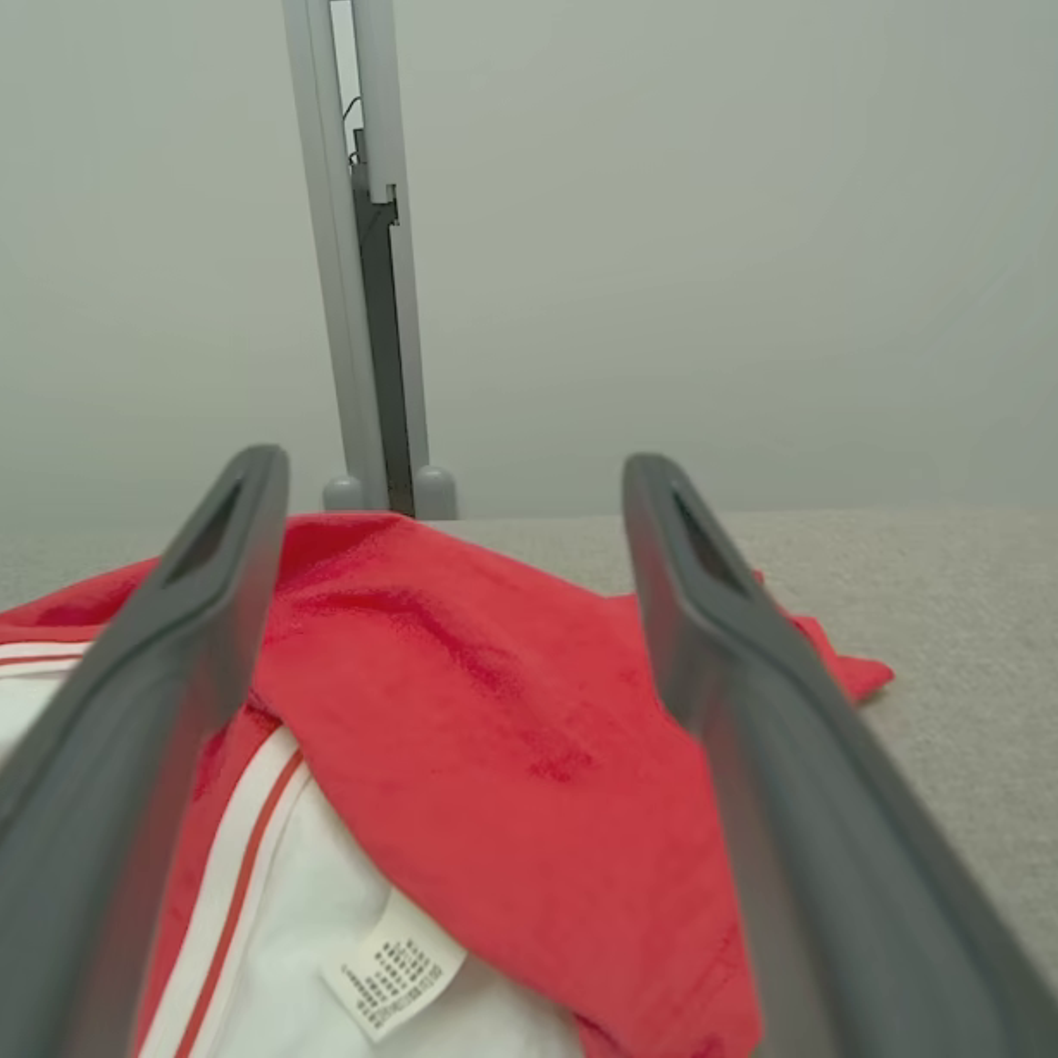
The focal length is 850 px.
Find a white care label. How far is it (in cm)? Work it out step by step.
Pixel: (388, 977)
Opposite edges: (360, 943), (426, 1003)
Size in pixels = sqrt((426 - 360)^2 + (1003 - 943)^2) = 89 px
Actual size ≈ 2.1 cm
Depth = focal length * actual size / size in pixels = 850 * 2.1 / 89 = 20.1 cm
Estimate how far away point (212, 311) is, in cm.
74.1
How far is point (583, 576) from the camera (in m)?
0.386
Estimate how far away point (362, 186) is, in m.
0.720
